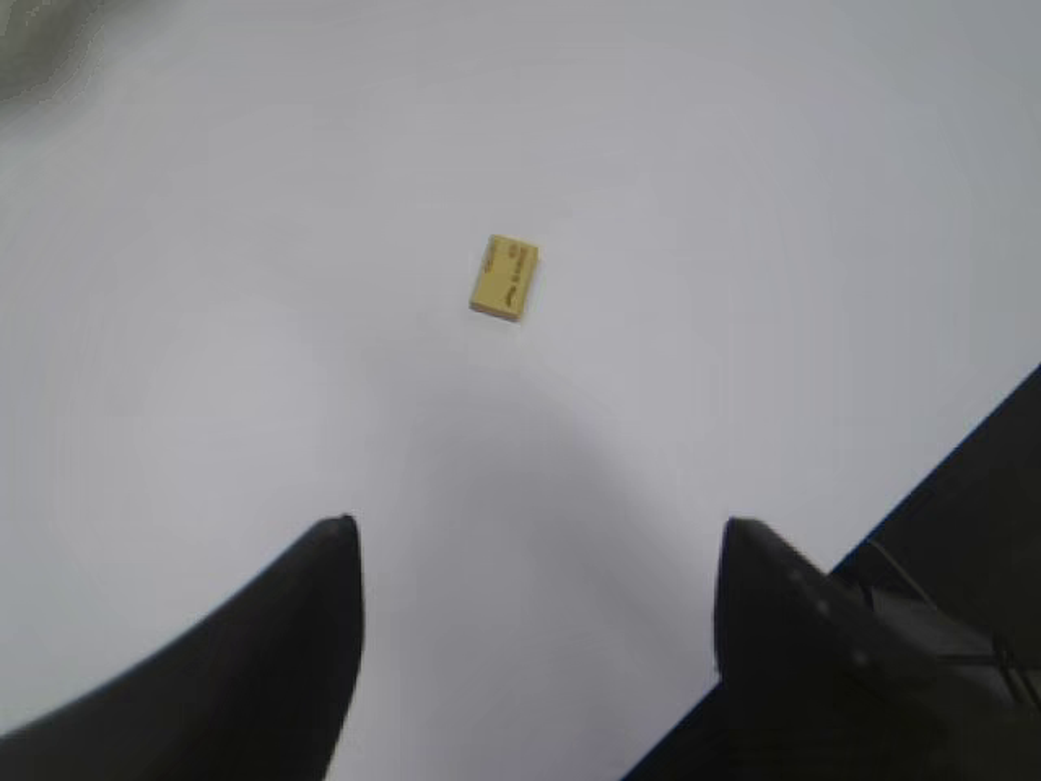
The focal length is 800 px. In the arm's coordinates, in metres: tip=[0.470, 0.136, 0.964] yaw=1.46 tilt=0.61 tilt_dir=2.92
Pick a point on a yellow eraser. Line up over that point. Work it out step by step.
Yellow eraser: pixel (508, 269)
Where the gripper would land: (487, 557)
Offset right in the image ≈ 0.006 m
Offset up in the image ≈ 0.115 m
Image right, in the arm's axes = (cos(yaw), sin(yaw)) = (cos(1.46), sin(1.46)) = (0.111, 0.994)
Image up, in the arm's axes = (-sin(yaw), cos(yaw)) = (-0.994, 0.111)
Move = offset right × image right + offset up × image up = 0.006 × (0.111, 0.994) + 0.115 × (-0.994, 0.111) = (-0.114, 0.019) m
New position = tip + move = (0.470, 0.136) + (-0.114, 0.019) = (0.356, 0.155) m
Length of the move = √((-0.114)² + 0.019²) = 0.116 m
Lined up already (within 0.02 m)? 0.116 ≥ 0.02, so no
